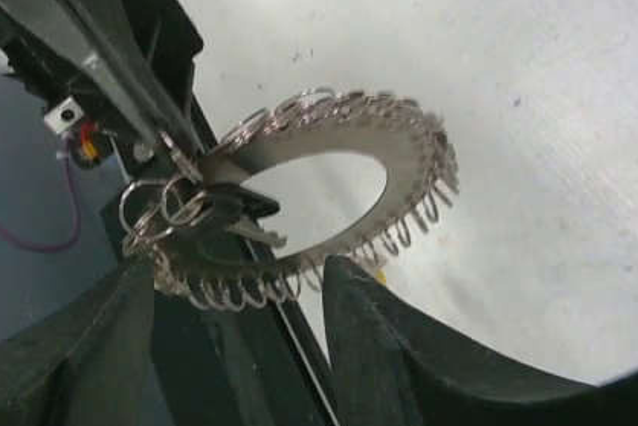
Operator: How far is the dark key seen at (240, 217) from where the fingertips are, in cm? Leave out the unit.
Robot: 7.4
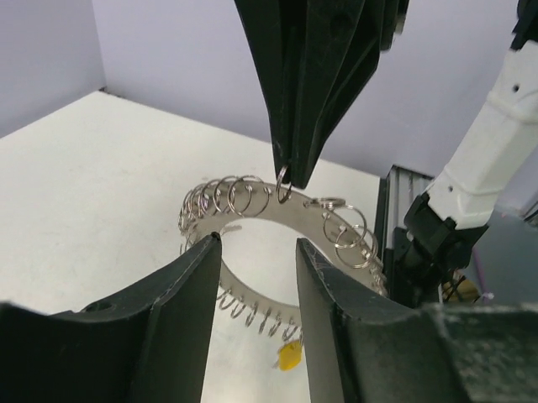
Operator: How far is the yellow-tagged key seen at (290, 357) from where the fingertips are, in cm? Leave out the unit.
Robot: 28.2
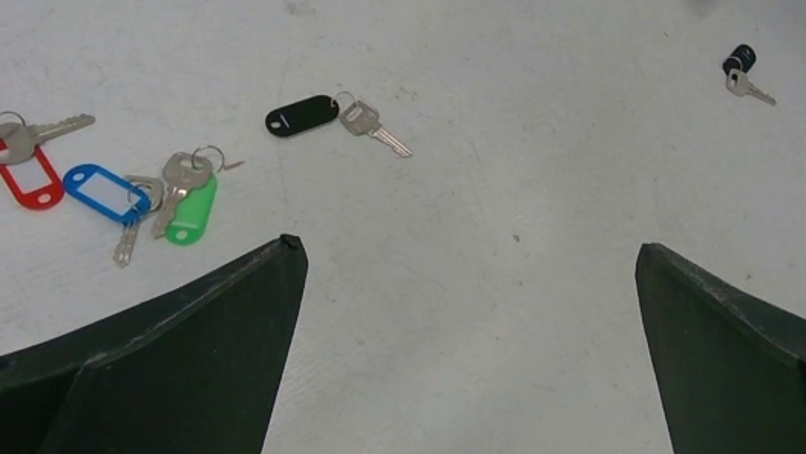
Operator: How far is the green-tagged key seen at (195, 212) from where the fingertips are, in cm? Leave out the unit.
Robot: 25.5
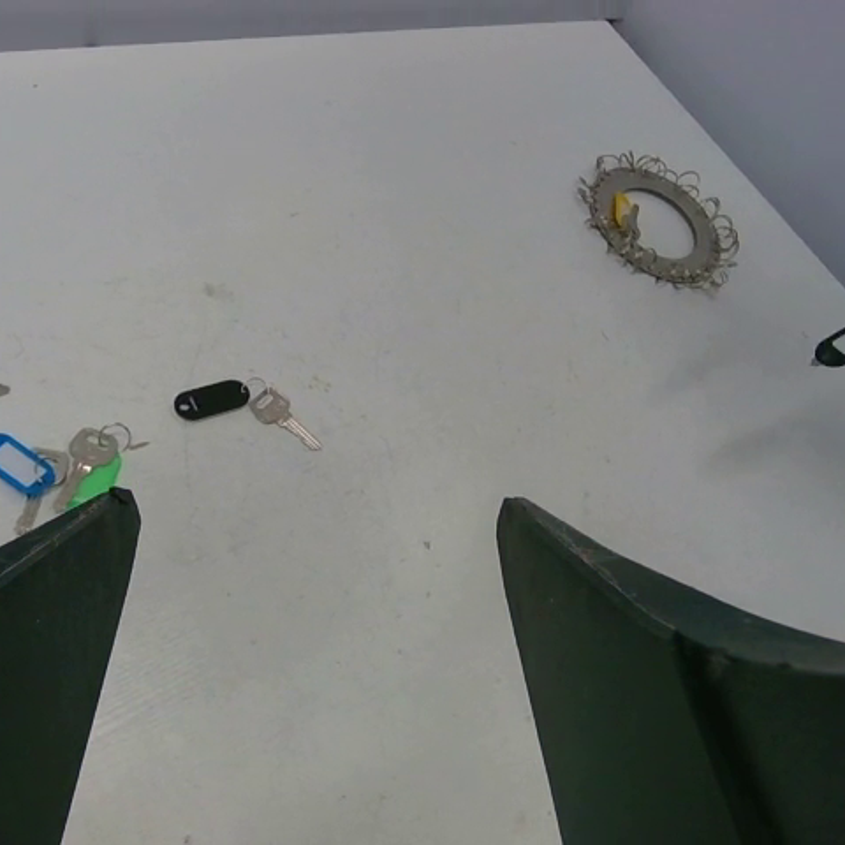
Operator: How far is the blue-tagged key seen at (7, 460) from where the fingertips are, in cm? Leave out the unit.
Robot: 29.1
